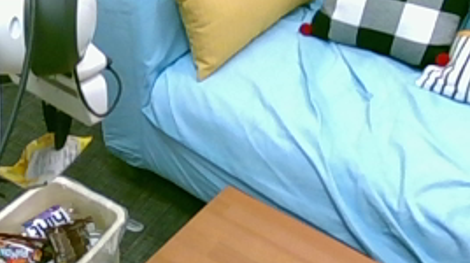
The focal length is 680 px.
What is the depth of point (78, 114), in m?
1.075
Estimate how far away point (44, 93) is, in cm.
111.0
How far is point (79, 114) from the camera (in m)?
1.072
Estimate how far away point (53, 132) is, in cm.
116.4
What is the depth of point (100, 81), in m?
1.047
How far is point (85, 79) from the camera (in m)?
1.022
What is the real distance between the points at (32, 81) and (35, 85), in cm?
0.9
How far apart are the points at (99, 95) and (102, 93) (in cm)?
0.8
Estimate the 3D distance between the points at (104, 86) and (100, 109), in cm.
3.6
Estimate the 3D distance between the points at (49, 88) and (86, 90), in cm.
9.3
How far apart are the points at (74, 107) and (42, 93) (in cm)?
7.7
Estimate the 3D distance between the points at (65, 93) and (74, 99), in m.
0.020
